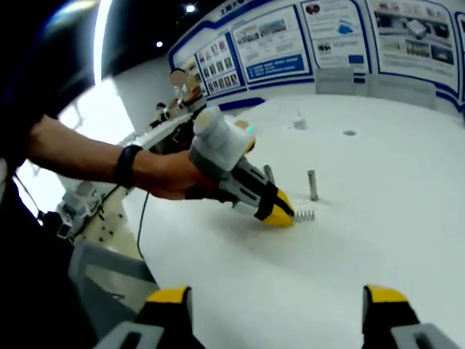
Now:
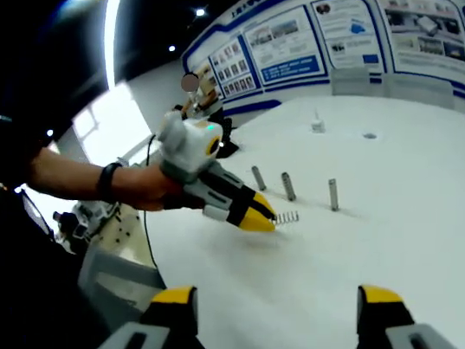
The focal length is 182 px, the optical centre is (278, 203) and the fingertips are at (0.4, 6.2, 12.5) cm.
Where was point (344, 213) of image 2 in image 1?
[324, 204]
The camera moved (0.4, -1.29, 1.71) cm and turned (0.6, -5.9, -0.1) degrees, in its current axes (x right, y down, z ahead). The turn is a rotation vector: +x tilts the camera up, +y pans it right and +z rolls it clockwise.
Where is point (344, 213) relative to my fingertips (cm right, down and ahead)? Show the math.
In image 1: (324, 204)
Lens distortion: small
Without the rotation = (324, 204) rotated by (-0.6, 5.9, 0.1) degrees = (345, 206)
Parallax in y = 206 - 213 = -7 px, too small to triangulate
Estimated depth ≈ 28.2 cm
Right of the camera ≈ 10.7 cm
Down from the camera ≈ 1.7 cm
From the fingertips = (right, down, depth) - fingertips = (10.7, 1.7, 28.2) - (0.4, 6.2, 12.5) = (10.3, -4.5, 15.7) cm
Between the fingers? no
